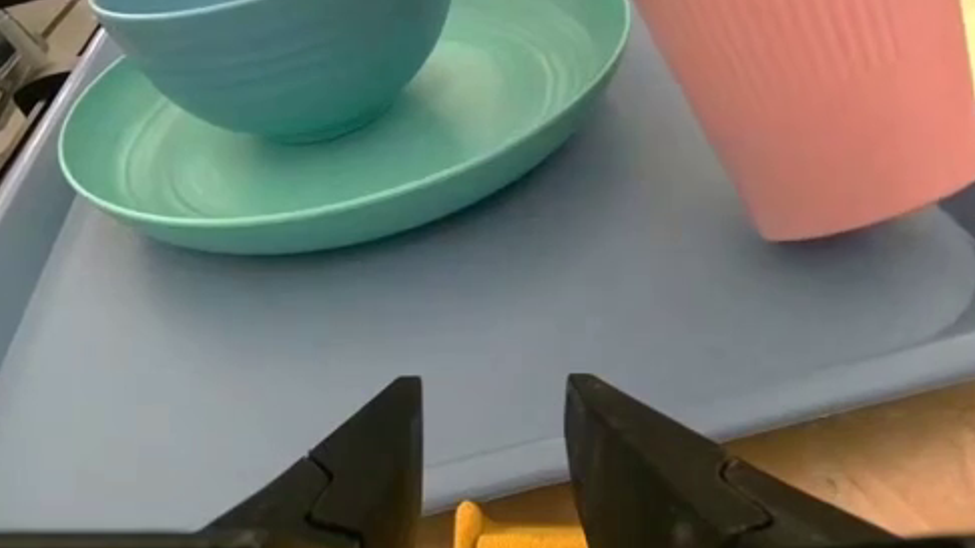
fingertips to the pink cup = 0.116 meters
